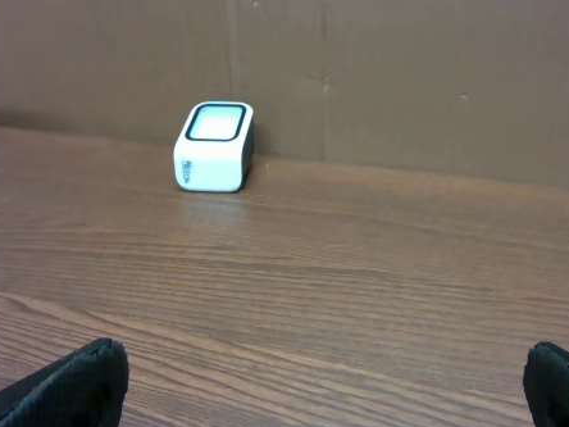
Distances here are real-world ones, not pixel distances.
Input: Based on this photo, what's the distance between the spot at (418, 334) and the spot at (472, 100)? Reply in plain English.
Output: About 34.8 centimetres, straight-line.
Input: how far the spot at (136, 208) from the brown cardboard wall at (499, 69)
Reply in plain English.
Output: The distance is about 48.9 centimetres.
Input: What's the camera depth reading for the spot at (447, 389)? Reply in plain English.
Output: I'd say 28.4 centimetres.
